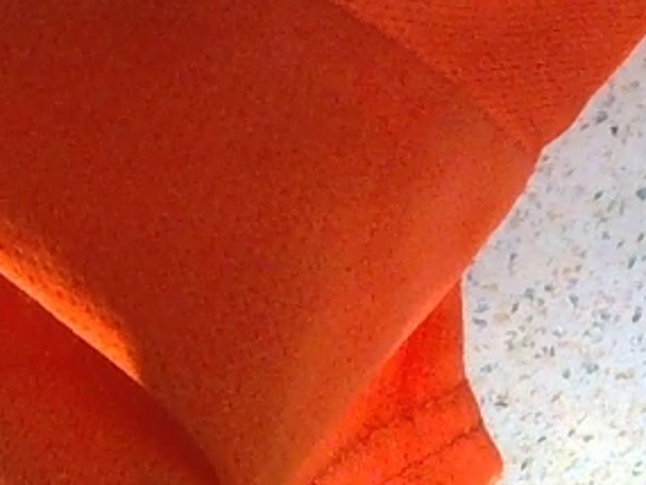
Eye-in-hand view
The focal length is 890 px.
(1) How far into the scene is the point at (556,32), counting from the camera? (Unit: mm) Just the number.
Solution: 175
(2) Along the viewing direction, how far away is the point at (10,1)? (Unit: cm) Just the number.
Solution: 12.6
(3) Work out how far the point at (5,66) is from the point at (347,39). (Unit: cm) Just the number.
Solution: 5.6
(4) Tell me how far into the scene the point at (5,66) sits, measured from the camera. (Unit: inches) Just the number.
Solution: 4.9
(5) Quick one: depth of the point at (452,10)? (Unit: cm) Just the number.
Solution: 16.0
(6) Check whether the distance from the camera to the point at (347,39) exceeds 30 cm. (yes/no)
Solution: No
